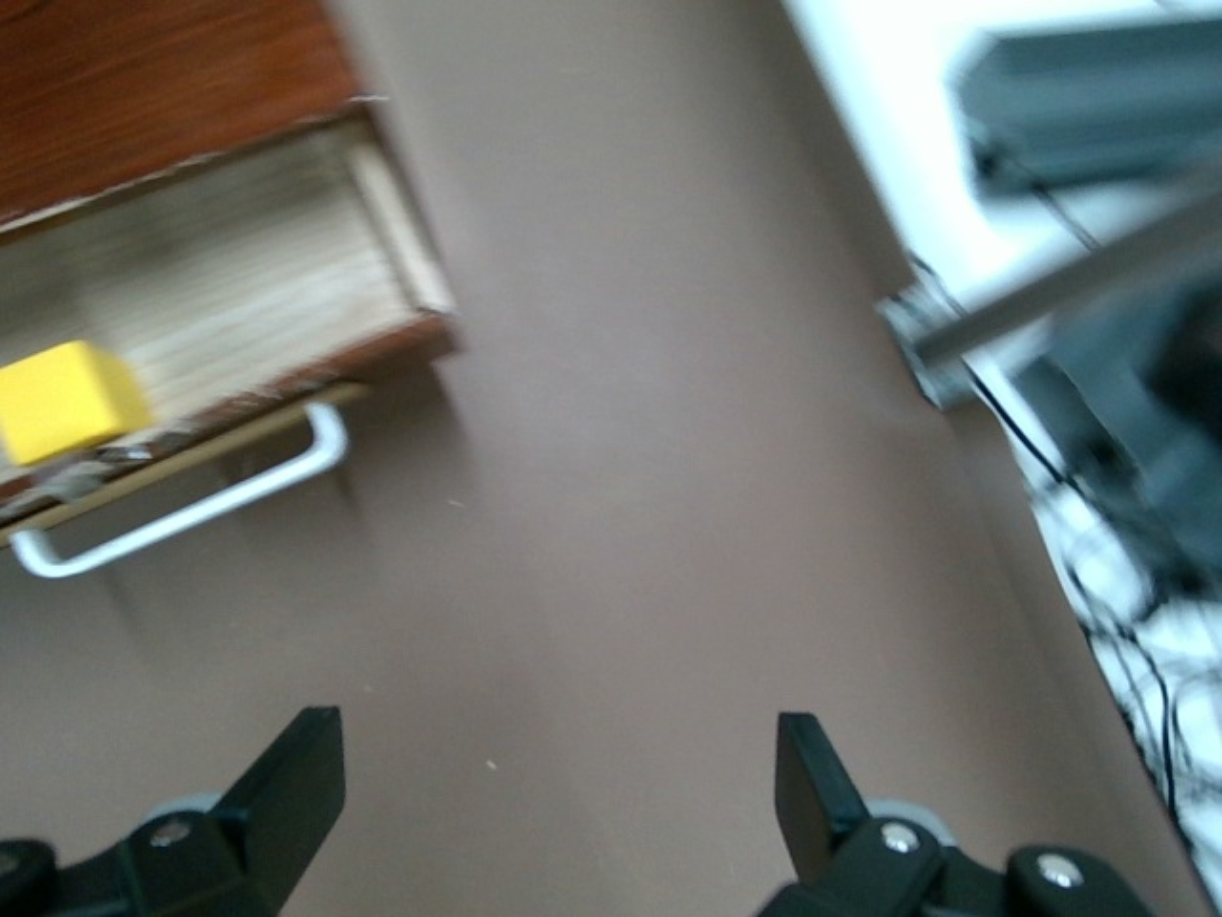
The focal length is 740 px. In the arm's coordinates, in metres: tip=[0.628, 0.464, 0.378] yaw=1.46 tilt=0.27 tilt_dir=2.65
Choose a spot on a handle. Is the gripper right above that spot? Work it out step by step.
Handle: pixel (31, 545)
Spot straight below the gripper: (545, 611)
Error right in the image: about -0.262 m
Error up in the image: about 0.047 m
Image right, in the arm's axes = (cos(yaw), sin(yaw)) = (cos(1.46), sin(1.46)) = (0.111, 0.994)
Image up, in the arm's axes = (-sin(yaw), cos(yaw)) = (-0.994, 0.111)
Move = error right * image right + error up * image up = -0.262 * (0.111, 0.994) + 0.047 * (-0.994, 0.111) = (-0.076, -0.255) m
Target = tip + move = (0.628, 0.464) + (-0.076, -0.255) = (0.552, 0.209) m
Length of the move = sqrt((-0.076)^2 + (-0.255)^2) = 0.266 m
Lined up (within 0.02 m)? 0.266 >= 0.02, so no
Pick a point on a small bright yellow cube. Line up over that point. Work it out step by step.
Small bright yellow cube: pixel (69, 396)
Spot straight below the gripper: (545, 611)
Error right in the image: about -0.238 m
Error up in the image: about 0.120 m
Image right, in the arm's axes = (cos(yaw), sin(yaw)) = (cos(1.46), sin(1.46)) = (0.111, 0.994)
Image up, in the arm's axes = (-sin(yaw), cos(yaw)) = (-0.994, 0.111)
Move = error right * image right + error up * image up = -0.238 * (0.111, 0.994) + 0.120 * (-0.994, 0.111) = (-0.146, -0.223) m
Target = tip + move = (0.628, 0.464) + (-0.146, -0.223) = (0.482, 0.241) m
Length of the move = sqrt((-0.146)^2 + (-0.223)^2) = 0.267 m
Lined up to begin with (within 0.02 m)? 0.267 >= 0.02, so no
